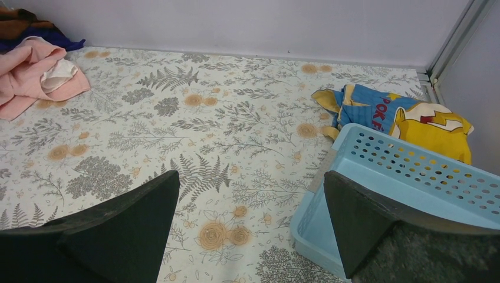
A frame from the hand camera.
Input: Is the printed yellow-and-blue cloth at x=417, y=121 beyond where the jaws end up after a 10 cm advance along their pointing direction? Reply YES or NO.
Output: YES
Input: Would a move to the left bring the gripper in line with the blue basket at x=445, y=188? Reply YES or NO.
Output: NO
Input: left or right of the jaws: the printed yellow-and-blue cloth
Output: right
Input: Tell me the distance from the viewpoint to the blue basket.
Output: ~38.0 cm
